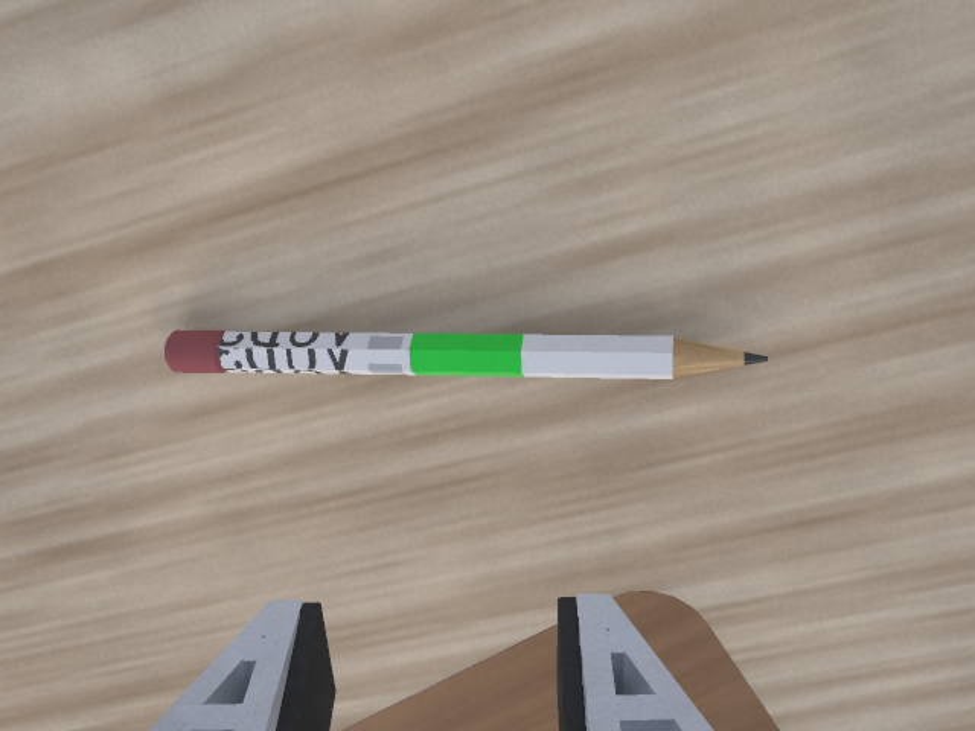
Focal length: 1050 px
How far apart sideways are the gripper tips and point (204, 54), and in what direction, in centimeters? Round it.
I'd say 5 centimeters left.
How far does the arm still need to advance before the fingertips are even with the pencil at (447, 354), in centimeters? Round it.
Looks like 7 centimeters.
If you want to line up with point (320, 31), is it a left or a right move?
Left!
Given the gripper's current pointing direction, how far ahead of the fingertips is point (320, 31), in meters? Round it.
Estimated 0.10 meters.
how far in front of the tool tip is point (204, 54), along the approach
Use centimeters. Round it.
10 centimeters.
